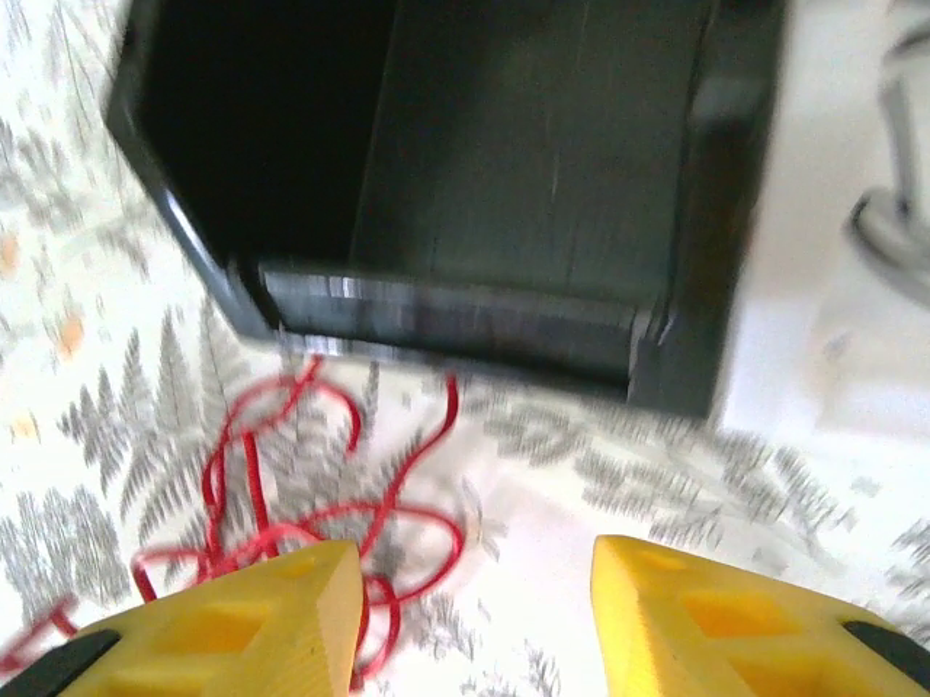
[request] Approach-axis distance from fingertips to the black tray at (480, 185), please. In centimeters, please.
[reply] 9.9 centimeters
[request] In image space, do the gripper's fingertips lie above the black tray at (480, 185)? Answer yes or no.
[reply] no
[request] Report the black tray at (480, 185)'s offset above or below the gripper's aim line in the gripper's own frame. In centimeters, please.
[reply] 4.5 centimeters up
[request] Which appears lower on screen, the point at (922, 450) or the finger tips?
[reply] the finger tips
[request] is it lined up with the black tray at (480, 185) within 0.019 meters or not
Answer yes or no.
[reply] no
